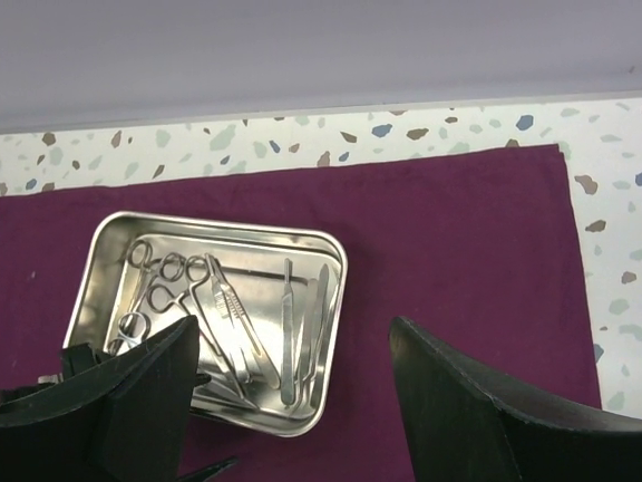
how much further forward from fingertips to the tray seen at x=252, y=253
(a) 7.6 inches (b) 5.4 inches (c) 3.8 inches
Answer: (a)
How far do the fingertips need to slide left or right to match up with the tray seen at x=252, y=253?
(a) 1.6 inches to the left (b) 1.6 inches to the right
Answer: (a)
Forward distance along the gripper's pointing direction, fingertips to the thin silver instrument seen at x=287, y=301?
(a) 11.7 inches (b) 5.8 inches
Answer: (b)
What's the horizontal offset of the cloth seen at x=460, y=244 from the tool tip in this view?
(a) 5.3 inches to the right (b) 5.3 inches to the left
Answer: (a)
The cloth seen at x=460, y=244: still ahead of the fingertips after they advance 4 inches in the direction they face?
(a) Yes (b) No
Answer: (a)
